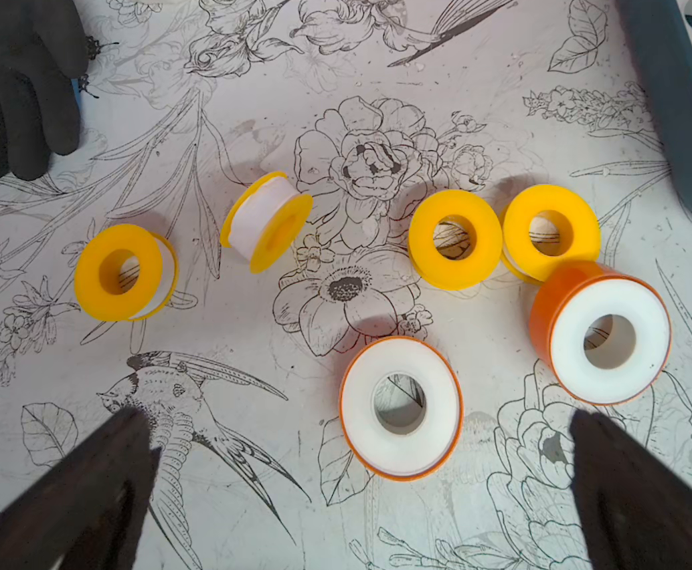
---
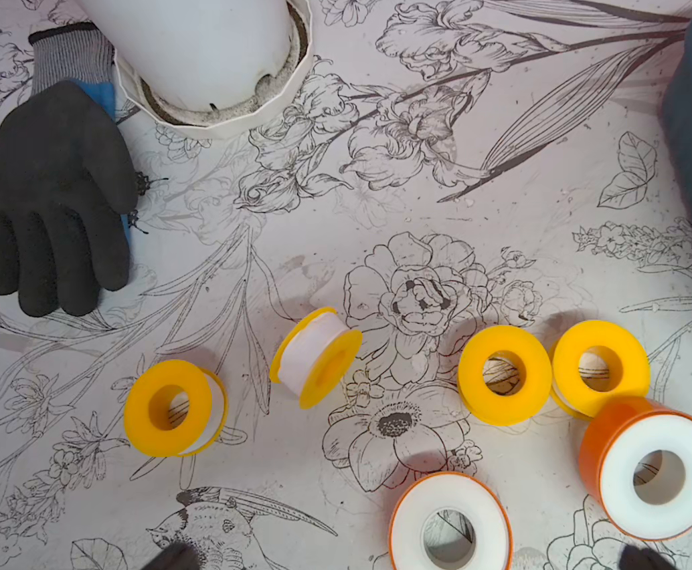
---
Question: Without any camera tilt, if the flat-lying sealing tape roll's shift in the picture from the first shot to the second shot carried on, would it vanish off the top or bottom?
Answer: bottom

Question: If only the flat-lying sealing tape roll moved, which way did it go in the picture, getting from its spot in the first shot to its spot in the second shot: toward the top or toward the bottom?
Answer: toward the bottom

